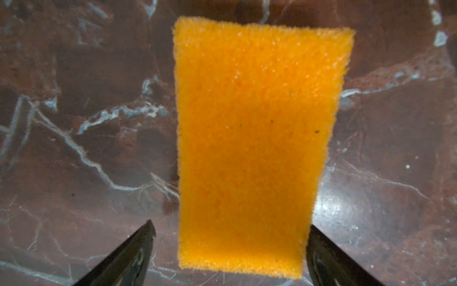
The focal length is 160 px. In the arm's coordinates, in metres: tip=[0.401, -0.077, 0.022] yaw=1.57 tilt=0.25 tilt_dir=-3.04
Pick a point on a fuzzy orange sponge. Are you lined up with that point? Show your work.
Fuzzy orange sponge: pixel (247, 136)
Where the gripper would land: (227, 232)
Gap right in the picture ≈ 0.010 m
Gap up in the picture ≈ 0.057 m
Picture right, in the arm's axes = (cos(yaw), sin(yaw)) = (cos(1.57), sin(1.57)) = (0.001, 1.000)
Picture up, in the arm's axes = (-sin(yaw), cos(yaw)) = (-1.000, 0.001)
Move = gap right × picture right + gap up × picture up = 0.010 × (0.001, 1.000) + 0.057 × (-1.000, 0.001) = (-0.057, 0.010) m
Target = tip + move = (0.401, -0.077) + (-0.057, 0.010) = (0.344, -0.067) m
Distance to move = √((-0.057)² + 0.010²) = 0.058 m
Lined up (within 0.02 m)? 0.058 ≥ 0.02, so no
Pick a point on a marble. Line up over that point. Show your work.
Marble: pixel (74, 123)
Where the gripper would land: (227, 232)
Gap right in the picture ≈ -0.088 m
Gap up in the picture ≈ 0.061 m
Picture right, in the arm's axes = (cos(yaw), sin(yaw)) = (cos(1.57), sin(1.57)) = (0.001, 1.000)
Picture up, in the arm's axes = (-sin(yaw), cos(yaw)) = (-1.000, 0.001)
Move = gap right × picture right + gap up × picture up = -0.088 × (0.001, 1.000) + 0.061 × (-1.000, 0.001) = (-0.061, -0.088) m
Target = tip + move = (0.401, -0.077) + (-0.061, -0.088) = (0.340, -0.165) m
Distance to move = √((-0.061)² + (-0.088)²) = 0.107 m
Lined up to begin with (within 0.02 m)? 0.107 ≥ 0.02, so no
